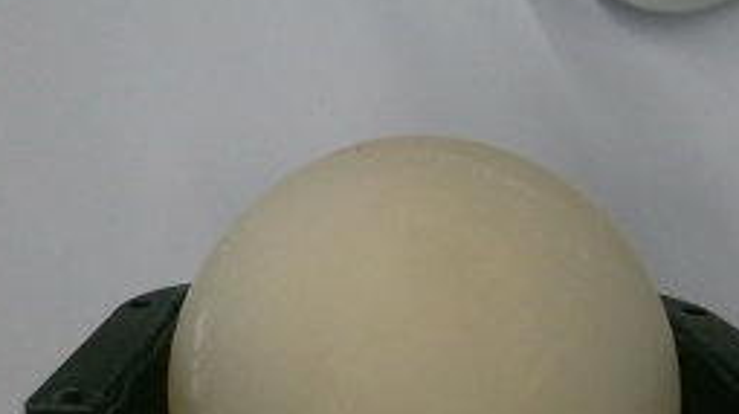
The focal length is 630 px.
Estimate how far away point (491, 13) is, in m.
0.161
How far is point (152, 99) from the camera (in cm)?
16.2
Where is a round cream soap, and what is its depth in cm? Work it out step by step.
Location: (424, 366)
Opposite edges: (172, 382), (676, 382)
Apparent size = 676 − 172 = 504 px
True size ≈ 6.1 cm
Distance = focal length × true size / apparent size = 630 × 6.1 / 504 = 7.6 cm
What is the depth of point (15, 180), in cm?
15.9
